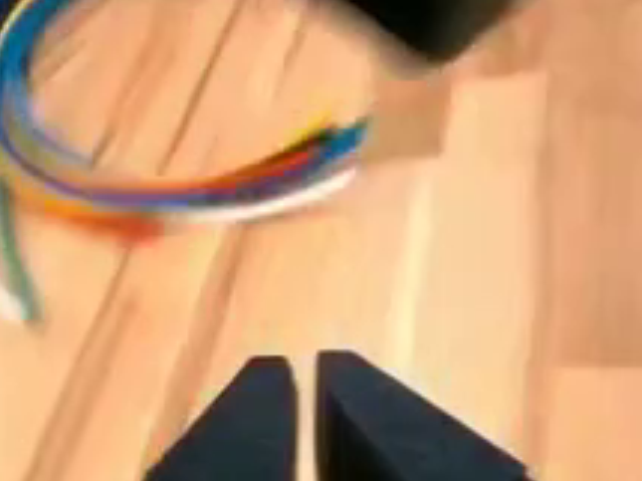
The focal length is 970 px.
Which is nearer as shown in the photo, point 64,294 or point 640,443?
point 640,443

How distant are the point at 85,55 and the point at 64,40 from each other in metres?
0.032

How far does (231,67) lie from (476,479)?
442 millimetres

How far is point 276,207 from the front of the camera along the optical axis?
40.2cm

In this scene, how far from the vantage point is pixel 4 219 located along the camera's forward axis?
445 mm

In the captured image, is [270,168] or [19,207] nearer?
[270,168]

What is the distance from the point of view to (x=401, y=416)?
8.7 cm

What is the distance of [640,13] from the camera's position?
17.60 inches

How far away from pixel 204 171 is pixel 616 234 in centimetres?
18.0

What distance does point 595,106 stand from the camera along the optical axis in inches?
16.04

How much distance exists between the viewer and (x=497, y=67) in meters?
0.443

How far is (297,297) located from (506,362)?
0.084 metres

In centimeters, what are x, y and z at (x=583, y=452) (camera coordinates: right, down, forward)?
(7.5, 6.2, 29.4)

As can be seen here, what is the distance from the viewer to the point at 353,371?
9.9cm

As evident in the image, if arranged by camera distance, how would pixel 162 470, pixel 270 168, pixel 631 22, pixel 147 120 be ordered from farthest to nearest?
pixel 147 120 → pixel 631 22 → pixel 270 168 → pixel 162 470

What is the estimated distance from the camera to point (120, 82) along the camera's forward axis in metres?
0.515

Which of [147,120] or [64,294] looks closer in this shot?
[64,294]

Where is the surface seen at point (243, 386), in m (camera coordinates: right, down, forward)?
(-0.008, 0.014, 0.095)

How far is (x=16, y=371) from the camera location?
0.371m

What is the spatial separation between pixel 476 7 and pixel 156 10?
485 millimetres

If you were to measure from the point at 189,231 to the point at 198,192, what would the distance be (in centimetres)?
1.7

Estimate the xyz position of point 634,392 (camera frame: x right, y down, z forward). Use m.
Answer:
(0.093, 0.046, 0.305)

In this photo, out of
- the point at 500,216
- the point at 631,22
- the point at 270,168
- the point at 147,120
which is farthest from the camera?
the point at 147,120
